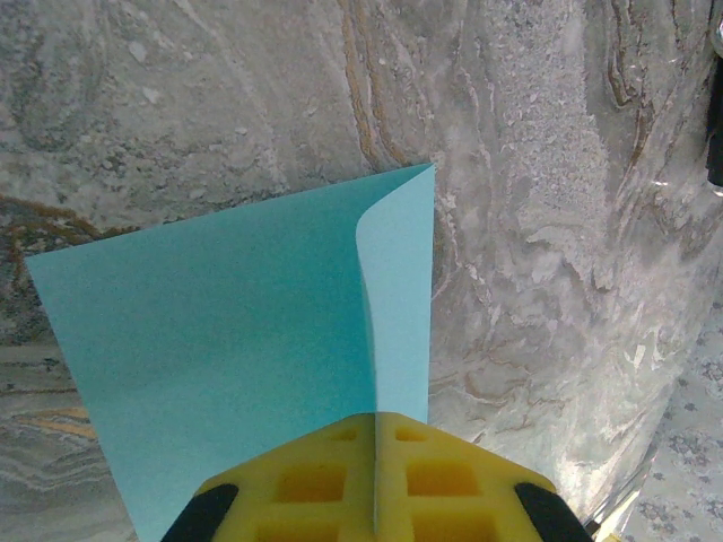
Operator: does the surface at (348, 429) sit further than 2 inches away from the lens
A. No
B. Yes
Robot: B
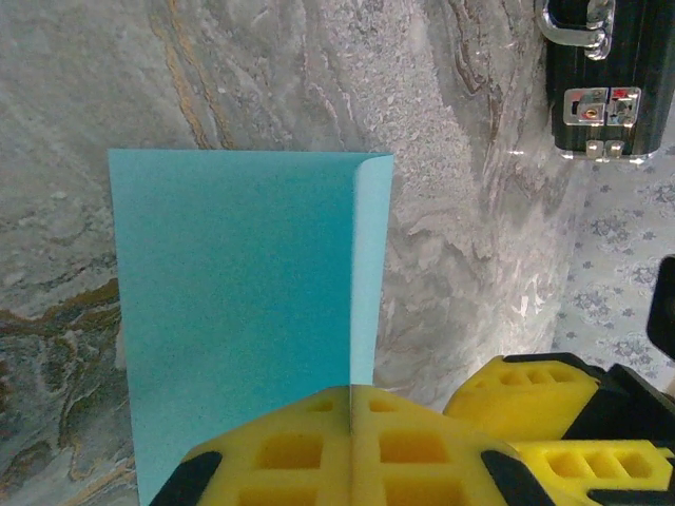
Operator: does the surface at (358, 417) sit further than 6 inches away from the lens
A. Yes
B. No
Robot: B
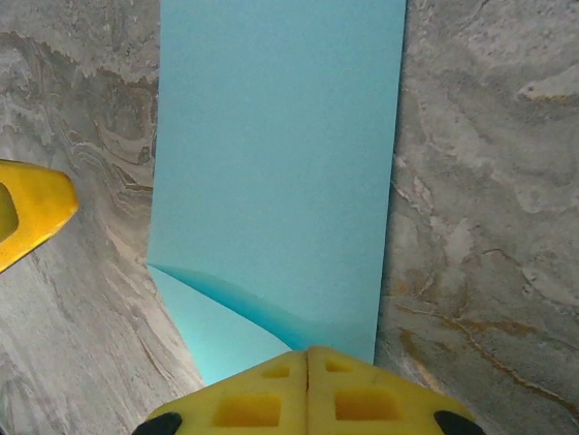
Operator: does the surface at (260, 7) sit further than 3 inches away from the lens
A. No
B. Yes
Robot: B
